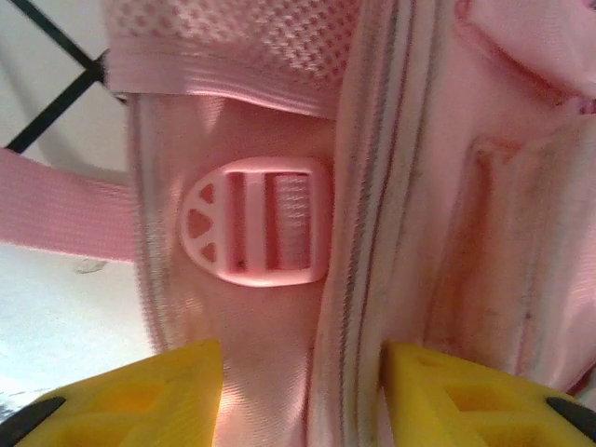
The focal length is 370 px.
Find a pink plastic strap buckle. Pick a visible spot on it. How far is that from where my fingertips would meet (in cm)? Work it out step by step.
Where the fingertips would meet: at (301, 359), depth ≈ 9.4 cm
Pink plastic strap buckle: at (256, 234), depth ≈ 8.5 cm
Ahead = object depth − fingertip depth = 8.5 − 9.4 = -0.9 cm
Right of the fingertips ≈ -1.1 cm
Down from the fingertips ≈ -3.2 cm
Distance = √(ahead² + right² + down²) = √((-0.9)² + (-1.1)² + (-3.2)²) = 3.5 cm
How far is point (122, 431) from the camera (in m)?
0.058
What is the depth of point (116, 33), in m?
0.076
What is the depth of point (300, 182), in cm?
8.5
